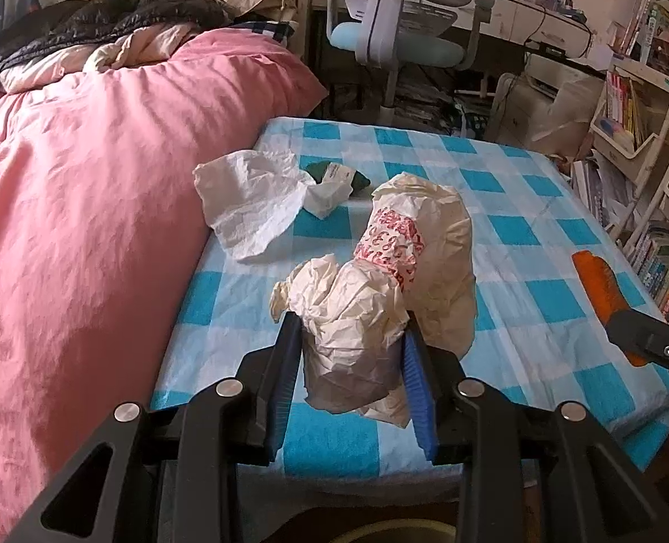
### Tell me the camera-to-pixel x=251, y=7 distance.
89.0 cm.

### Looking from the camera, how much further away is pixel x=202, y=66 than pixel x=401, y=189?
40.1 cm.

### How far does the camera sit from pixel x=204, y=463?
5.7 cm.

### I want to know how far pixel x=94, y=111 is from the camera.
41.0 cm.

